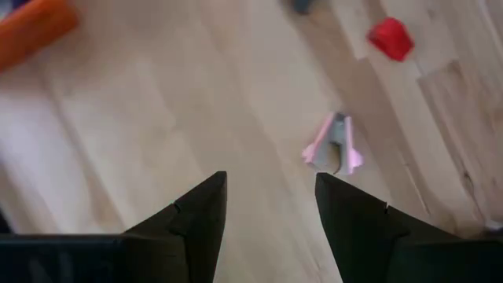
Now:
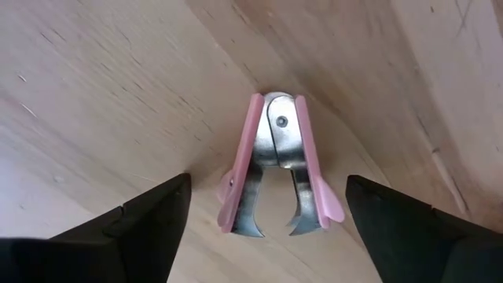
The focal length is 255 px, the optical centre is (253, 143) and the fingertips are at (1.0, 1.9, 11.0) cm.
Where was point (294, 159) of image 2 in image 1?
[342, 141]
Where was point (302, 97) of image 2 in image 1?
[350, 117]
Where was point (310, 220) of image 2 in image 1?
[345, 168]
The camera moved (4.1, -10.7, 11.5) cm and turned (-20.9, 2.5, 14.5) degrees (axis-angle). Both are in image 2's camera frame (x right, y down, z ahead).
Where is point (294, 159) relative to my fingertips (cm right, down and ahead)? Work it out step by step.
In image 1: (342, 141)
Lens distortion: small
Corrected for the turn = (342, 141) rotated by (20.9, -2.5, -14.5) degrees = (321, 22)
Shift in y = 22 - 159 = -137 px
Pixels from centre = 22 - 143 = -121 px
Depth = (focal length × move down - pixels from centre × move ahead) / shift = (255 × (-10.7) - (-121) × 11.5) / (-137) = (-2728.5 - (-1391.5)) / (-137) = -1337 / (-137) = 9.8 cm
Right of the camera = (x - centre x) × depth / focal length = (294 - 253) × 9.8 / 255 = 1.6 cm
Down from the camera = (y - centre y) × depth / focal length = (159 - 143) × 9.8 / 255 = 0.6 cm
Offset = (right, down, depth) - fingertips = (1.6, 0.6, 9.8) - (1.0, 1.9, 11.0) = (0.6, -1.3, -1.2) cm
Between the fingers? maybe
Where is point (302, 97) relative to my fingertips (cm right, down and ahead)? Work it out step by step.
In image 1: (350, 117)
Lens distortion: small
Corrected for the turn = (350, 117) rotated by (20.9, -2.5, -14.5) degrees = (326, -9)
Shift in y = -9 - 97 = -106 px
Pixels from centre = -9 - 143 = -152 px
Depth = (focal length × move down - pixels from centre × move ahead) / shift = (255 × (-10.7) - (-152) × 11.5) / (-106) = (-2728.5 - (-1748)) / (-106) = -980.5 / (-106) = 9.2 cm
Right of the camera = (x - centre x) × depth / focal length = (302 - 253) × 9.2 / 255 = 1.8 cm
Down from the camera = (y - centre y) × depth / focal length = (97 - 143) × 9.2 / 255 = -1.7 cm
Offset = (right, down, depth) - fingertips = (1.8, -1.7, 9.2) - (1.0, 1.9, 11.0) = (0.8, -3.6, -1.8) cm
Between the fingers? no
